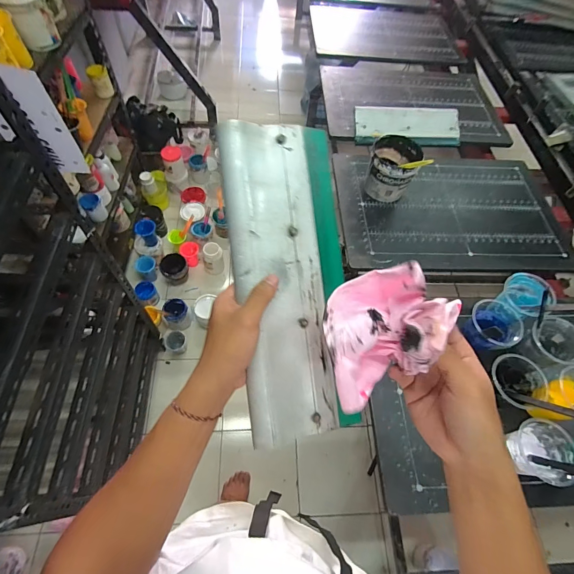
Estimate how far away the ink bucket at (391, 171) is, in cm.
85.2
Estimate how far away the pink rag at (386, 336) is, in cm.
29.6
